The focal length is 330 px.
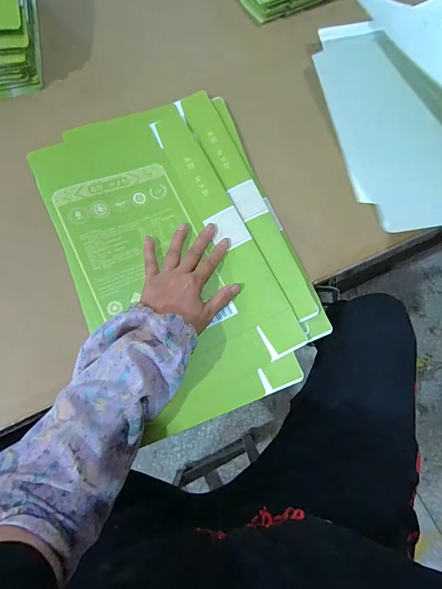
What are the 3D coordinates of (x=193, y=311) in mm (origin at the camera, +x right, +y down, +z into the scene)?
(-32, 19, 377)

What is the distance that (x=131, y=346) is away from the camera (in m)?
0.33

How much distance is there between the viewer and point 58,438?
0.30 m

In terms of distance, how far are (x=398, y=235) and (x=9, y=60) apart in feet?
2.02

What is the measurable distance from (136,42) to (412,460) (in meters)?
0.77

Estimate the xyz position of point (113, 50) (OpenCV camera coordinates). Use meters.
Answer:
(-0.186, -0.422, 0.565)

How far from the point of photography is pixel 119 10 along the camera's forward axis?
58.3 centimetres

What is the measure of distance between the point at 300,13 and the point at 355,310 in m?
0.53

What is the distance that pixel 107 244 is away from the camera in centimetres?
41.9

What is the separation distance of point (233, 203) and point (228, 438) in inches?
33.67

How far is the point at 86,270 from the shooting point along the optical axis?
0.41 m

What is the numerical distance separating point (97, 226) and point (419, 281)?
1.18 meters

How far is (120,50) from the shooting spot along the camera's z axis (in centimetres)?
57.0

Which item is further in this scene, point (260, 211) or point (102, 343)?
point (260, 211)

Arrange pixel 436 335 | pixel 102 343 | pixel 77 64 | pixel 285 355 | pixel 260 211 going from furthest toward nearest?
pixel 436 335 > pixel 77 64 > pixel 260 211 > pixel 285 355 > pixel 102 343

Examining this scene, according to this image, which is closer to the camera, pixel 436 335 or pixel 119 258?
pixel 119 258

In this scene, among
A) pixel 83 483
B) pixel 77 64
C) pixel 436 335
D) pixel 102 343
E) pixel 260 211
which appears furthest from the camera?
pixel 436 335

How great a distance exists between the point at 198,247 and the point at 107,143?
0.687ft

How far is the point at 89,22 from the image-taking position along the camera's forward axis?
0.57 metres

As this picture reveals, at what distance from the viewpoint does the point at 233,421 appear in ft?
3.53

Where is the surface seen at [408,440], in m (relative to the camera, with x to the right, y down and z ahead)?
(0.229, 0.178, 0.399)

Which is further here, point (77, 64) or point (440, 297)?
point (440, 297)

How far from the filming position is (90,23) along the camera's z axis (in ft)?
1.86
